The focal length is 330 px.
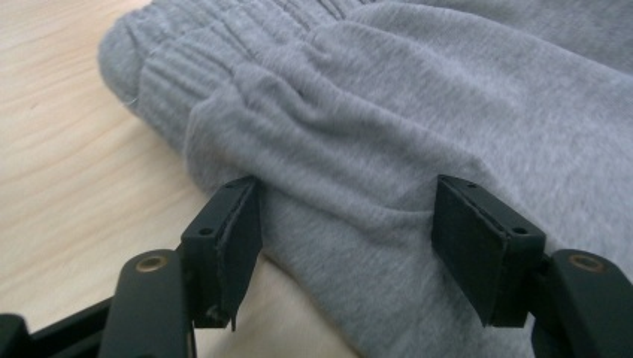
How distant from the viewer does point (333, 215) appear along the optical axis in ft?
0.320

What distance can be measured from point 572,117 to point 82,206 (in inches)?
7.70

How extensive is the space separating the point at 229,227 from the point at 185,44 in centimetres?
7.5

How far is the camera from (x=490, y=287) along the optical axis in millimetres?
72

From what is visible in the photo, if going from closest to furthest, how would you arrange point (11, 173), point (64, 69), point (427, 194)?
point (427, 194), point (11, 173), point (64, 69)

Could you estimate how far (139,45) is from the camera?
11.4 centimetres

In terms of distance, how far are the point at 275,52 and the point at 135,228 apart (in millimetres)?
80

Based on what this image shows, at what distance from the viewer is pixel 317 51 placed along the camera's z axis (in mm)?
115

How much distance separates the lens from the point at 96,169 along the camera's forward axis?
0.124 metres

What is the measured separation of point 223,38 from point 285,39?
23 millimetres

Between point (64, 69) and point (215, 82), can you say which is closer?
point (215, 82)

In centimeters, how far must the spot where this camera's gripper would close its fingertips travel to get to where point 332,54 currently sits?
5.3

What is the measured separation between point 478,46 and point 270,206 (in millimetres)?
124

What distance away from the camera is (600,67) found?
0.488 feet

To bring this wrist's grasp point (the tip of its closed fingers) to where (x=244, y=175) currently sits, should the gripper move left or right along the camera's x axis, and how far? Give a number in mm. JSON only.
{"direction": "left", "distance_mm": 32}

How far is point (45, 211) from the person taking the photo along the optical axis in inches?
4.57

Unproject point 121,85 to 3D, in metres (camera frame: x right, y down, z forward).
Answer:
(-0.069, -0.033, 0.114)

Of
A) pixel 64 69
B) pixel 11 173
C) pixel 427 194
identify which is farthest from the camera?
pixel 64 69

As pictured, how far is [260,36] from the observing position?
0.121 meters

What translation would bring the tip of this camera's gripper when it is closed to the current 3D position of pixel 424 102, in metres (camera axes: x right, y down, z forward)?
(0.029, -0.035, 0.003)

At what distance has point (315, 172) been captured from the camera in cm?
9.9

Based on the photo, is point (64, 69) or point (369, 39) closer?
point (369, 39)

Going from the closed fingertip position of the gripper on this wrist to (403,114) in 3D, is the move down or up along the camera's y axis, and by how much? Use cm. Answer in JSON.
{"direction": "up", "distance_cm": 3.0}

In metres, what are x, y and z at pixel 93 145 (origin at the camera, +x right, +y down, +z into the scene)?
(-0.090, -0.014, 0.129)

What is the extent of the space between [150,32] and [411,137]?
3.90 inches

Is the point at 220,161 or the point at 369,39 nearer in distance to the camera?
the point at 220,161

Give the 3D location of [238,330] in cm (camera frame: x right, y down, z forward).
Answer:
(-2.5, 4.9, 10.4)
